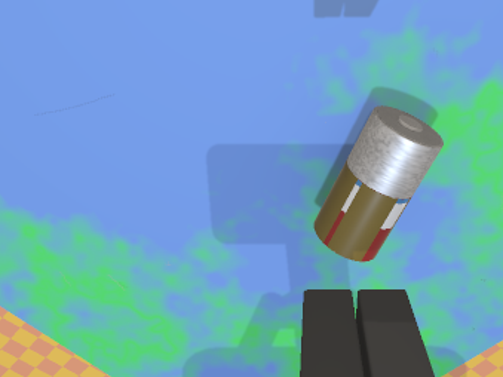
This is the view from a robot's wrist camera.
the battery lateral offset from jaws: Right 18 millimetres
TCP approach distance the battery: 86 millimetres
